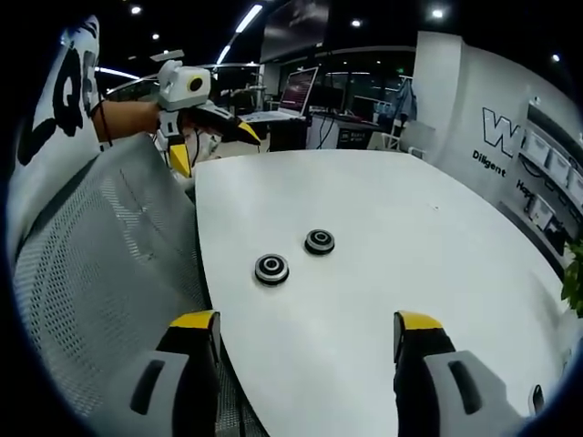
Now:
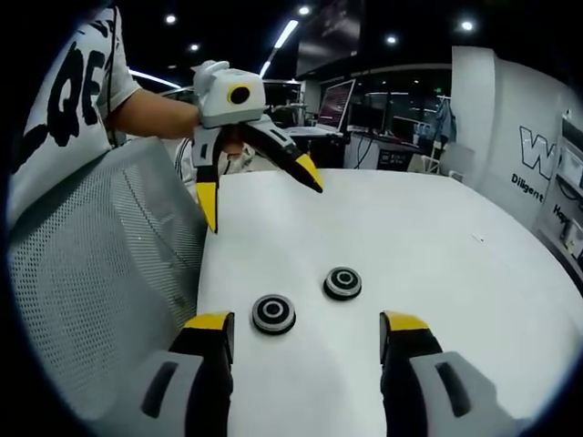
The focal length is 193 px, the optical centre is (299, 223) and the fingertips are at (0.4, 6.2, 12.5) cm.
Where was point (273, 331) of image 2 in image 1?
[273, 281]
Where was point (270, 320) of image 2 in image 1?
[270, 273]
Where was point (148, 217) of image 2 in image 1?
[143, 208]
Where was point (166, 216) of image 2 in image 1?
[159, 205]
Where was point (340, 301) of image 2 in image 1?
[319, 255]
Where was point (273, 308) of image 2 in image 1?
[271, 263]
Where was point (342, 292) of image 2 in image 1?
[320, 247]
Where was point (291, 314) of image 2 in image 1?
[285, 267]
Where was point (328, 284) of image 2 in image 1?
[308, 242]
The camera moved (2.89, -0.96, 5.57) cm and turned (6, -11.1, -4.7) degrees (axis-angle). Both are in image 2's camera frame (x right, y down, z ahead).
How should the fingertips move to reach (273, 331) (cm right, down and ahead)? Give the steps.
In image 1: (273, 281)
Lens distortion: large, but it has little effect on this depth
Without the rotation = (273, 281) rotated by (-6, 11.1, 4.7) degrees = (305, 302)
Parallax in x = 305 - 273 = 32 px
Pixels from centre = 305 - 299 = 6 px
Depth = (focal length · move right - pixels from centre · move ahead) / parallax = (193 · 2.89 - 6 · 5.57) / 32 = (557.77 - 33.42) / 32 = 524.35 / 32 = 16.4 cm
Right of the camera ≈ -2.5 cm
Down from the camera ≈ 10.4 cm
From the fingertips = (right, down, depth) - fingertips = (-2.5, 10.4, 16.4) - (0.4, 6.2, 12.5) = (-2.9, 4.2, 3.9) cm
Between the fingers? no
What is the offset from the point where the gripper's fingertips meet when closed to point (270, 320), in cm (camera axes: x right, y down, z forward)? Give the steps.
In image 1: (270, 273)
Lens distortion: too large to triangulate
Depth ≈ 16.1 cm
Right of the camera ≈ -2.7 cm
Down from the camera ≈ 9.1 cm
From the fingertips = (right, down, depth) - fingertips = (-2.7, 9.1, 16.1) - (0.4, 6.2, 12.5) = (-3.1, 2.9, 3.6) cm
Between the fingers? no
